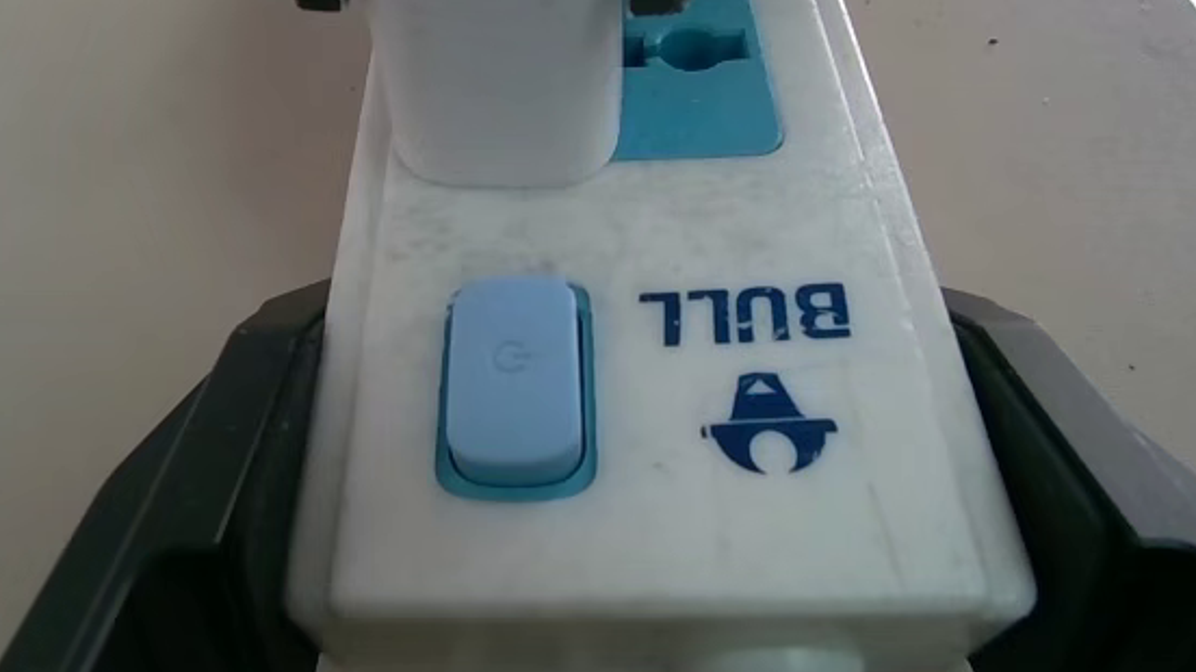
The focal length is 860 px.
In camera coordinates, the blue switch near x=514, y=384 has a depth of 7 centimetres.
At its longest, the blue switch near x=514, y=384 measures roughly 2 centimetres.
